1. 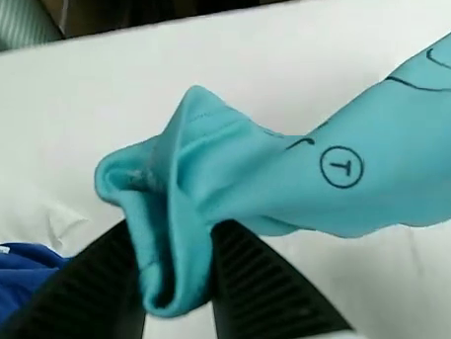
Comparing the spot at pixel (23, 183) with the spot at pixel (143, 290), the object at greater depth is the spot at pixel (23, 183).
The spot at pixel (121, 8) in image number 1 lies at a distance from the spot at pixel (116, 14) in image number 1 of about 3.3 centimeters.
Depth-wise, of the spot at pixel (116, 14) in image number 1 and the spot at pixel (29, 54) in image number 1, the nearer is the spot at pixel (29, 54) in image number 1.
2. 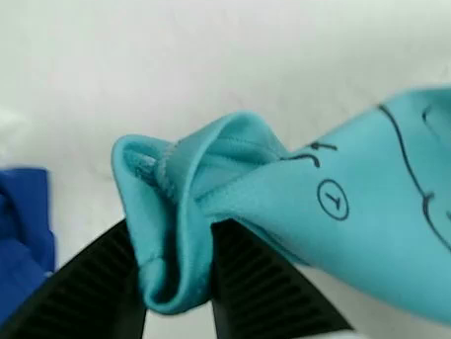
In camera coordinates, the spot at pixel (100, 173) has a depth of 33.7 centimeters.
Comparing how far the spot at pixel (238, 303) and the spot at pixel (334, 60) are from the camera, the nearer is the spot at pixel (238, 303).
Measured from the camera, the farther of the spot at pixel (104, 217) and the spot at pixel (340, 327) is the spot at pixel (104, 217).
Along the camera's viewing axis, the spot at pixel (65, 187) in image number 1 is 45.8 centimeters out.
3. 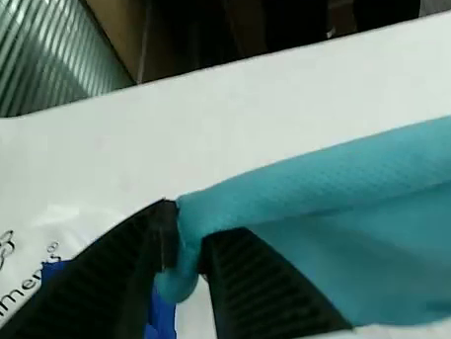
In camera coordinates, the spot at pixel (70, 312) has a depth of 8.8 centimeters.
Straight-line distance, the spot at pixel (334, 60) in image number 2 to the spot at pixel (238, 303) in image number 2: 28.8 centimeters.
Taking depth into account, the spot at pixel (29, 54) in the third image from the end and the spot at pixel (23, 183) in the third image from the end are 19.7 centimeters apart.
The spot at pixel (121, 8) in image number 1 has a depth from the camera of 163.6 centimeters.
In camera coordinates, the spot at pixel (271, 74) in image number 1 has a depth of 49.7 centimeters.
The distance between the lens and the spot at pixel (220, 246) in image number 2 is 11.7 centimeters.
